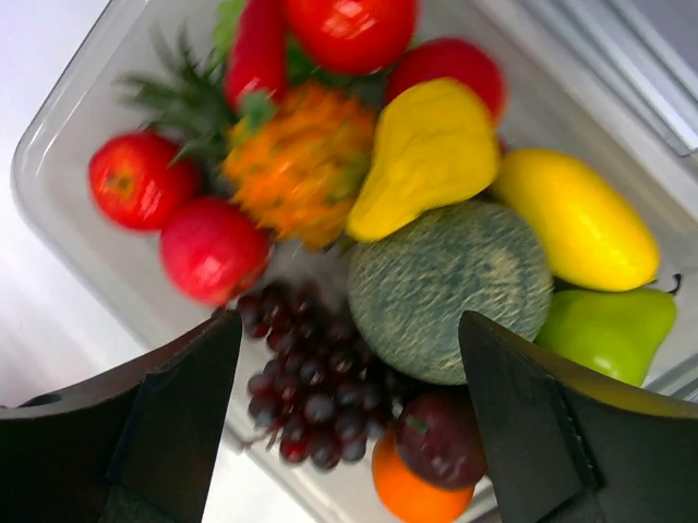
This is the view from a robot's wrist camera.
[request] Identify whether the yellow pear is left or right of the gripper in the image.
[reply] Right.
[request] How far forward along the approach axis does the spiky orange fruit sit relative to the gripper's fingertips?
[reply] Approx. 11.5cm.
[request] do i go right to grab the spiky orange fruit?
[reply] No.
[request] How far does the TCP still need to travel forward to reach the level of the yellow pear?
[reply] Roughly 8.9cm.
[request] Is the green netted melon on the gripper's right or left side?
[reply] From what I can see, right.
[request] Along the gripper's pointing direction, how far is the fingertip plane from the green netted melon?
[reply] Estimated 4.6cm.
